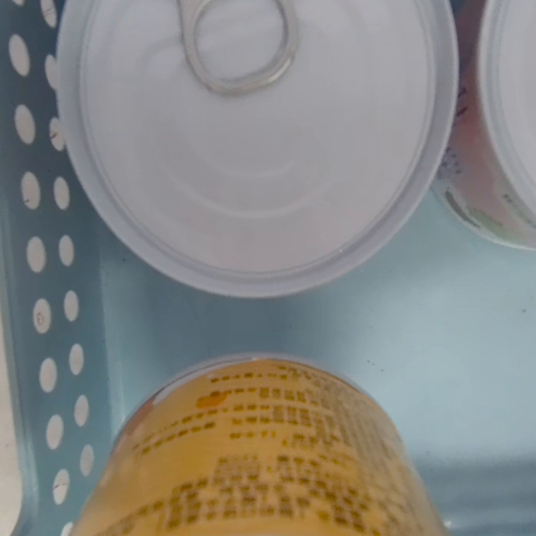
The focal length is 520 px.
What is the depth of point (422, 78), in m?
0.098
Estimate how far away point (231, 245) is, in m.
0.105
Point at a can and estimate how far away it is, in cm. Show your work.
Position in the image: (258, 50)
Opposite edges: (57, 77), (455, 77)
Apparent size = 455 - 57 = 398 px
True size ≈ 7.5 cm
Depth = focal length · true size / apparent size = 520 · 7.5 / 398 = 9.8 cm
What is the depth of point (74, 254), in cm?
15.2
